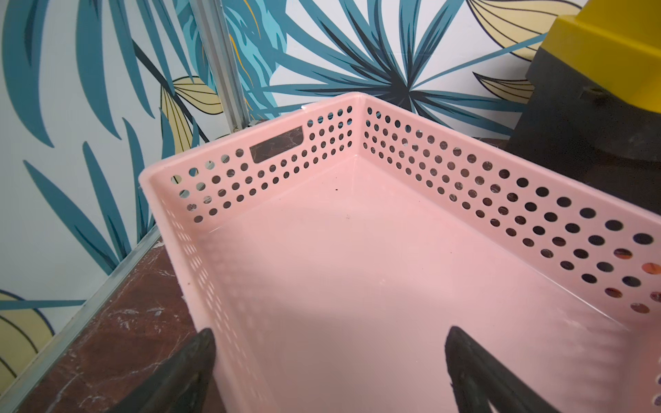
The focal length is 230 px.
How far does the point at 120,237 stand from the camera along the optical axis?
0.28 metres

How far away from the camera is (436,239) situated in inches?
9.39

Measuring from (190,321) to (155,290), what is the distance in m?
0.05

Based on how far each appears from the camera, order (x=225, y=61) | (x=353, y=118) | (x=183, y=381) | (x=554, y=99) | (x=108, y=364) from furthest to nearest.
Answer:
(x=225, y=61)
(x=353, y=118)
(x=554, y=99)
(x=108, y=364)
(x=183, y=381)

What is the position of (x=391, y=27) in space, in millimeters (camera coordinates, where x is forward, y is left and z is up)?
(336, -89, 244)

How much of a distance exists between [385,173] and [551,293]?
195mm

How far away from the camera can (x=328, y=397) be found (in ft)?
0.50

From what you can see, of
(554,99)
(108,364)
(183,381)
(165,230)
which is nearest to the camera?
(183,381)

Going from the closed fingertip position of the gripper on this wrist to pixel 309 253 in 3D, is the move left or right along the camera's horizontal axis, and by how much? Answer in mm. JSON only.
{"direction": "left", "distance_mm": 20}

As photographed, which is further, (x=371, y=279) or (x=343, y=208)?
(x=343, y=208)

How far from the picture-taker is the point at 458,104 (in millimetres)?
385

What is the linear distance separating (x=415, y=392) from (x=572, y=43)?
0.30 meters

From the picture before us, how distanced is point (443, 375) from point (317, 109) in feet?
0.86

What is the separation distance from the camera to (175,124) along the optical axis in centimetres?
33.9

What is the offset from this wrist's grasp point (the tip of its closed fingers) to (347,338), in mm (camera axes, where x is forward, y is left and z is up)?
(81, -13, -44)

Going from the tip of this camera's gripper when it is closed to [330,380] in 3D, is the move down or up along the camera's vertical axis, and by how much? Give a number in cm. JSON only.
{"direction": "down", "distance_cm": 6.2}

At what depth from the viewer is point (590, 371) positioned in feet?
0.52

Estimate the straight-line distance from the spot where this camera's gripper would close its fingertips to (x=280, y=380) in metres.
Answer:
0.10

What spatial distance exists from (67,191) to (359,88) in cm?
39.4

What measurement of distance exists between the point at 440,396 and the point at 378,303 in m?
0.07

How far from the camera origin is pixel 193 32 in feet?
1.16

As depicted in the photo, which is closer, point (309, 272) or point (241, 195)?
point (309, 272)

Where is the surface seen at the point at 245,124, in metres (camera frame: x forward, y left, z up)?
(0.468, 0.171, 0.154)

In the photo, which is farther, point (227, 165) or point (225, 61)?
point (225, 61)

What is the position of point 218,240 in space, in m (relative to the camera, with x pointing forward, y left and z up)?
(0.238, 0.115, -0.033)

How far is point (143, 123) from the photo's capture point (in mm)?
291

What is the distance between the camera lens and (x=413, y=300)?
196mm
